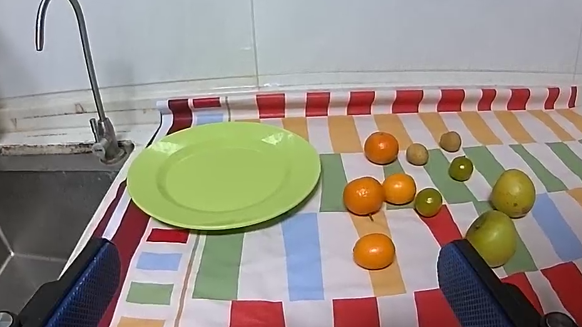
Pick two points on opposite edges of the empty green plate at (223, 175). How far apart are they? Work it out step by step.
Physical span: about 21.7 cm
Edge pixels: (126, 184), (321, 167)
Span in pixels = sqrt((321 - 126)^2 + (184 - 167)^2) = 196 px
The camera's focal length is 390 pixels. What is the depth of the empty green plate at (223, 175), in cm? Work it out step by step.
Depth = focal length * physical span / span in pixels = 390 * 21.7 / 196 = 43.2 cm
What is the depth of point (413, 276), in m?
0.298
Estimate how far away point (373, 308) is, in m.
0.273
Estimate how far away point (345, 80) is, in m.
0.576
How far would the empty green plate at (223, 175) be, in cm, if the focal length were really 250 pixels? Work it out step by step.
Depth = focal length * physical span / span in pixels = 250 * 21.7 / 196 = 27.7 cm
